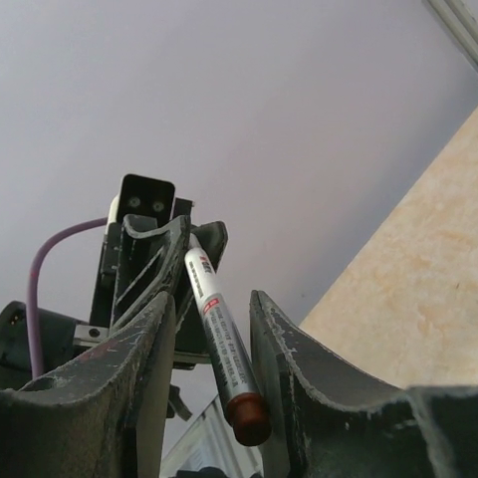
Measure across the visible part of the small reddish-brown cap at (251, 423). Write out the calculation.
Actual span ≈ 1.2 cm
Edge pixels: (238, 395), (261, 442)
Span in pixels = √((261 − 238)² + (442 − 395)²) = 52 px
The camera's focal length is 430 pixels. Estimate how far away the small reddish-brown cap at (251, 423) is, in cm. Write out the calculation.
Depth = focal length × actual span / span in pixels = 430 × 1.2 / 52 = 9.9 cm
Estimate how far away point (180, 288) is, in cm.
20.5
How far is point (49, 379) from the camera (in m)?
0.08
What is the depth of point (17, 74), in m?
0.59
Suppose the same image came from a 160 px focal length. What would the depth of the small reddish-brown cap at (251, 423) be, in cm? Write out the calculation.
Depth = focal length × actual span / span in pixels = 160 × 1.2 / 52 = 3.7 cm
